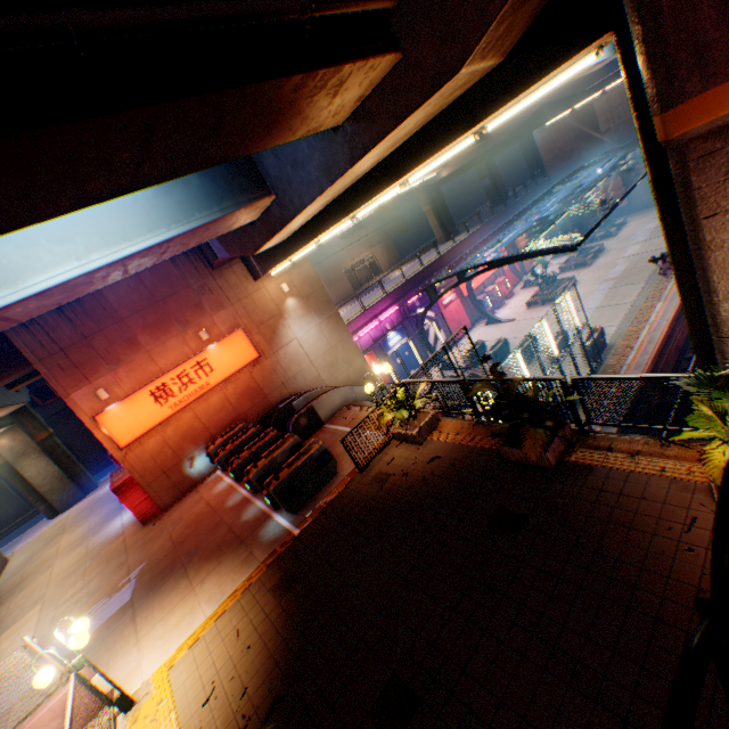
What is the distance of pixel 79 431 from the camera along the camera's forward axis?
33125mm

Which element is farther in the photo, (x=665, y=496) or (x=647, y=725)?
(x=665, y=496)

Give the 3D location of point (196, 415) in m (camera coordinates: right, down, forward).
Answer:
(-7.35, 2.22, 15.95)

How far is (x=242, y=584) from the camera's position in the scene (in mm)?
8617

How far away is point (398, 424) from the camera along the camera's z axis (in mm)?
10219

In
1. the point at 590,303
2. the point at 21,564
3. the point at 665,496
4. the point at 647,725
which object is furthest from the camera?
the point at 590,303

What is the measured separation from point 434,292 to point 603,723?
22.8m

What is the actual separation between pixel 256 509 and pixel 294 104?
10.6 m

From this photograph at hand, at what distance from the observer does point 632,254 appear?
30.0 metres

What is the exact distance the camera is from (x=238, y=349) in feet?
55.6

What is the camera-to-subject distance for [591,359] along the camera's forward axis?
2000 centimetres

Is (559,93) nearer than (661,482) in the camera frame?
No

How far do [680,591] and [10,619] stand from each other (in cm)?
2026

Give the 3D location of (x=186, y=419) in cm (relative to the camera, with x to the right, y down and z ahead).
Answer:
(-768, 238, 1571)

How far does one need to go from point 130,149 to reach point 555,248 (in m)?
18.4

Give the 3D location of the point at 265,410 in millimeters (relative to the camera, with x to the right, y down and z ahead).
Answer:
(-4798, 2246, 17750)

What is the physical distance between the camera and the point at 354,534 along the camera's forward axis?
8.19 metres

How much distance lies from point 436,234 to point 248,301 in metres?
35.4

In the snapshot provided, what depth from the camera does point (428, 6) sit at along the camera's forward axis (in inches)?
208

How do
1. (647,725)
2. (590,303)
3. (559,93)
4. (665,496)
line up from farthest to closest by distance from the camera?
(559,93) → (590,303) → (665,496) → (647,725)

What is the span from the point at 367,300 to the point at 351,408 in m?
24.4

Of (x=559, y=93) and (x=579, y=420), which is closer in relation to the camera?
(x=579, y=420)

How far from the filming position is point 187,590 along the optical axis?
9.52 m
